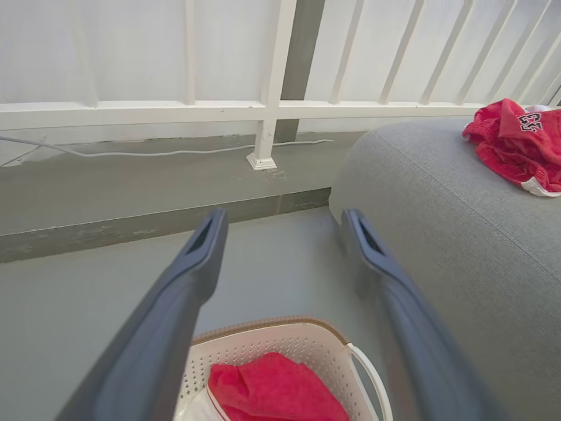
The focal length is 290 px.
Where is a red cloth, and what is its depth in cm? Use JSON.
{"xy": [268, 389], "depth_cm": 38.4}
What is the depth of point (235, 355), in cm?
42.1
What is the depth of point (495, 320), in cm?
36.1
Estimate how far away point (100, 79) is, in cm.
75.8
